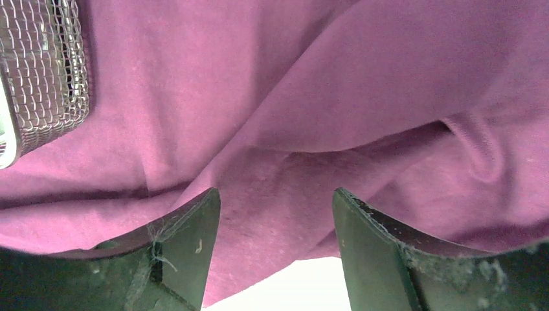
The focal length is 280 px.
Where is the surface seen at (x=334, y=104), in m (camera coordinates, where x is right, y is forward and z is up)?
(0.036, 0.175, 0.034)

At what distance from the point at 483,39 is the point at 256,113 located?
0.447 ft

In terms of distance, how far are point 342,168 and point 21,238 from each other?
11.43 inches

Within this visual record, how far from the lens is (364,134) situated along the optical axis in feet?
0.591

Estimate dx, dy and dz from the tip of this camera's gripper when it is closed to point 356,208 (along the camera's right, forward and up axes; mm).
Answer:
(31, -41, -1)

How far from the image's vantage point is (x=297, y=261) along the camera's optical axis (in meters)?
0.232

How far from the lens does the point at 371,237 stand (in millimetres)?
84

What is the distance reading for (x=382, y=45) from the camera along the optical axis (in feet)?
0.533

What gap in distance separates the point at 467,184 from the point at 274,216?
131 mm

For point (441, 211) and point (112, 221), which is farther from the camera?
point (112, 221)

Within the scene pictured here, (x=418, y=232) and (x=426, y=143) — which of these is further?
(x=426, y=143)

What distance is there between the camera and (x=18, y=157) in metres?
0.165

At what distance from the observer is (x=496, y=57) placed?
0.154 meters

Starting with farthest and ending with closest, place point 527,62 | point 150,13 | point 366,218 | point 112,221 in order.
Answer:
point 112,221
point 150,13
point 527,62
point 366,218

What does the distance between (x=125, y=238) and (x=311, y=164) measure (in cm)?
13.3

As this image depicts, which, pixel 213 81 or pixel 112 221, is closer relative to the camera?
pixel 213 81

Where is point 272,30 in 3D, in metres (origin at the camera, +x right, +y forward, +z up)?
(-0.003, 0.172, 0.079)

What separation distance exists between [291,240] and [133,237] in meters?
0.140

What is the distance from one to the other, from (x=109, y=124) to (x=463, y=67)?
25.0 cm

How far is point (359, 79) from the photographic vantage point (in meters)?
0.170

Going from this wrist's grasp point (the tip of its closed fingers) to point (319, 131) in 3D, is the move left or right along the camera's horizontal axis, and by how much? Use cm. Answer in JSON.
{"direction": "right", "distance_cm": 2.8}

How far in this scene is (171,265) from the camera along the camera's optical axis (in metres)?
0.079

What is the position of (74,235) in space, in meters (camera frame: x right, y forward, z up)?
(-0.175, 0.239, -0.066)

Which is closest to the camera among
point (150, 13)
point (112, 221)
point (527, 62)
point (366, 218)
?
point (366, 218)

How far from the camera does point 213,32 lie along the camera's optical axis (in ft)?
0.590

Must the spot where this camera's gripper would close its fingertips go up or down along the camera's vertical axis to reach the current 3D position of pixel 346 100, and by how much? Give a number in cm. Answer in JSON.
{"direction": "up", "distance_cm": 5.4}

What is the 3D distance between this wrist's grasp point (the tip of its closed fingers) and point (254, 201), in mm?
59
